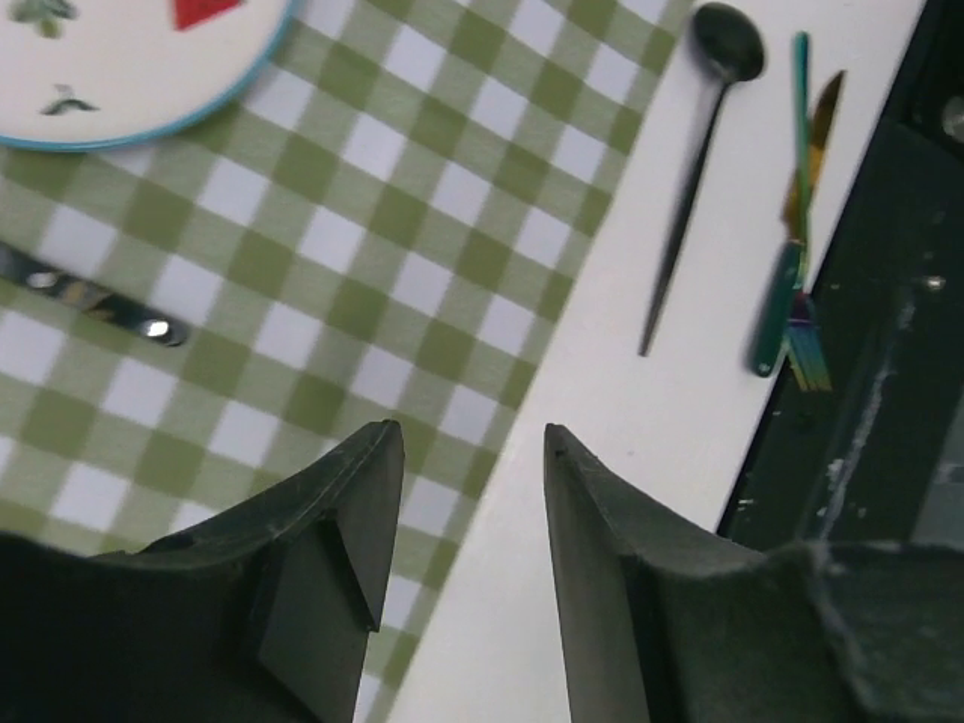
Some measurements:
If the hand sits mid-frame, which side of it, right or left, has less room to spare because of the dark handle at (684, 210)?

right

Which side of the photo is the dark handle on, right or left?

right

